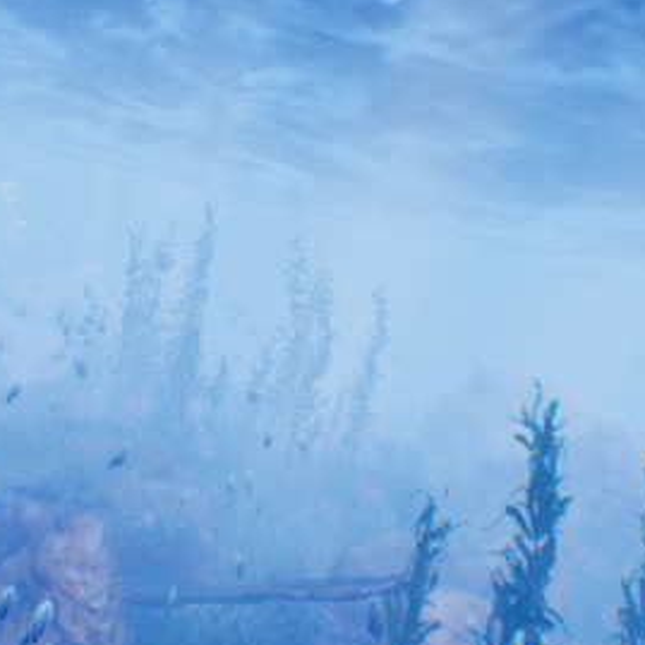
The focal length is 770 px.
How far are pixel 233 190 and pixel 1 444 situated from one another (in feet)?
107

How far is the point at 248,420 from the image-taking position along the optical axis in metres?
28.6

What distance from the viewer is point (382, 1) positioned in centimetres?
1580

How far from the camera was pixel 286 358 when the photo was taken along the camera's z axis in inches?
1118

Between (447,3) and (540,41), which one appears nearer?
(447,3)

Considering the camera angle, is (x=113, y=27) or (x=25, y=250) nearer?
(x=113, y=27)

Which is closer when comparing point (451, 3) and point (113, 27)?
point (451, 3)

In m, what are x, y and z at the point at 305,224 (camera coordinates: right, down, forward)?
(-1.90, -8.36, 64.59)

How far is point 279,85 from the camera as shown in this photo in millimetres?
23374

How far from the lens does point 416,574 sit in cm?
1029

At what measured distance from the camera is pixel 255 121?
29.0 meters

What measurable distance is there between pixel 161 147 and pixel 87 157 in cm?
1228

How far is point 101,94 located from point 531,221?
2235cm

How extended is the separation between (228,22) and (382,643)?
14.1m

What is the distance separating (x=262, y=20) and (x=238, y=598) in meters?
12.9

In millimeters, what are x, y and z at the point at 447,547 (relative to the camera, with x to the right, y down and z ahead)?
(2585, 4983, 17992)

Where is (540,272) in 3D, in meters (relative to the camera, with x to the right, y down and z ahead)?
(16.71, -4.21, 65.00)

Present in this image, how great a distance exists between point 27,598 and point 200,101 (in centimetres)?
2002

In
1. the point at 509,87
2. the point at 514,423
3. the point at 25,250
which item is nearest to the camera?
the point at 509,87

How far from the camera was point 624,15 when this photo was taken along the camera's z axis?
48.6 feet

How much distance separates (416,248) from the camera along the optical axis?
2599 inches

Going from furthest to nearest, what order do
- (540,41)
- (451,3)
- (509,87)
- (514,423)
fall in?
(514,423) > (509,87) > (540,41) > (451,3)

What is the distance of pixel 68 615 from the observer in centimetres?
1134
